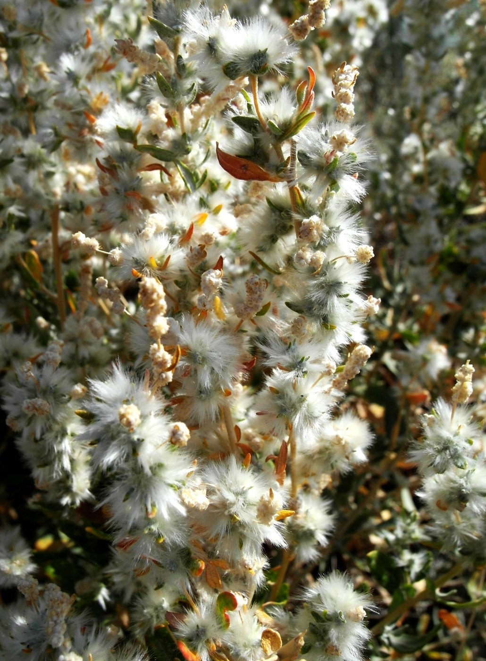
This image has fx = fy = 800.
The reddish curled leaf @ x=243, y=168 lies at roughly 21.8cm from the camera.
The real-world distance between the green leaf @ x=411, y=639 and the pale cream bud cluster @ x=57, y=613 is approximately 13.4cm.
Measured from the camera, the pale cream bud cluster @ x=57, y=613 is 21.7cm away.
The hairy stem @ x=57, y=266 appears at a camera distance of 29.5cm.
